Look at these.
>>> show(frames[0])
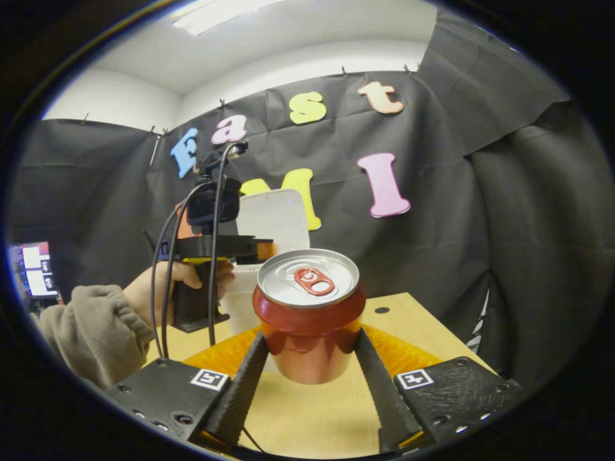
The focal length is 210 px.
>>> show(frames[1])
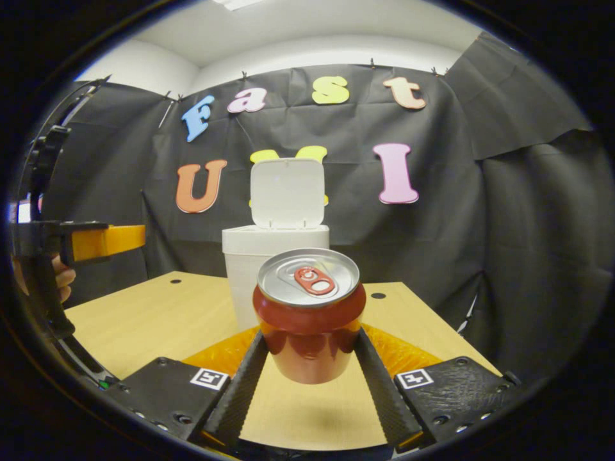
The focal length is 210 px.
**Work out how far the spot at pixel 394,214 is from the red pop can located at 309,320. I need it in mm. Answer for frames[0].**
around 745mm

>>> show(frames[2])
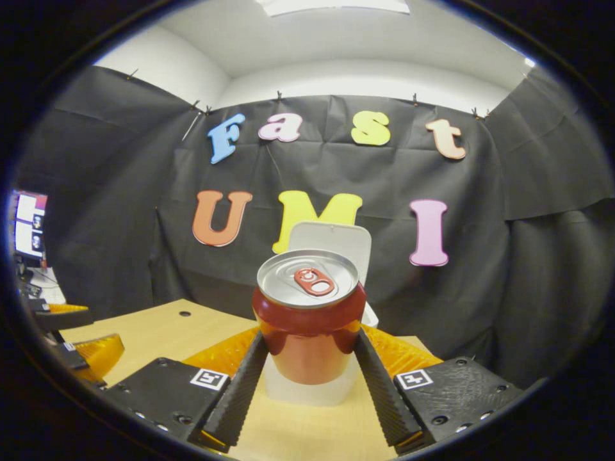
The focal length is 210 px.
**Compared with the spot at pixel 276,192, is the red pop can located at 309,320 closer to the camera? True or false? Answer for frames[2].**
true

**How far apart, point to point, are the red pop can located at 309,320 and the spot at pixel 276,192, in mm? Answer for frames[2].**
around 832mm

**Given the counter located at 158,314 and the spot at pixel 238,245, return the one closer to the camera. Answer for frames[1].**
the spot at pixel 238,245

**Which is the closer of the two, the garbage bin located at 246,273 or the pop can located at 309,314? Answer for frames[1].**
the pop can

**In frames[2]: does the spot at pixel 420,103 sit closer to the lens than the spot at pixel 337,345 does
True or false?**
false

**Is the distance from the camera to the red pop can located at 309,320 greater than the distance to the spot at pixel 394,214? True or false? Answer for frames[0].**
false

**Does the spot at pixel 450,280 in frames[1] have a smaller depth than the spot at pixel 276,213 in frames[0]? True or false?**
false

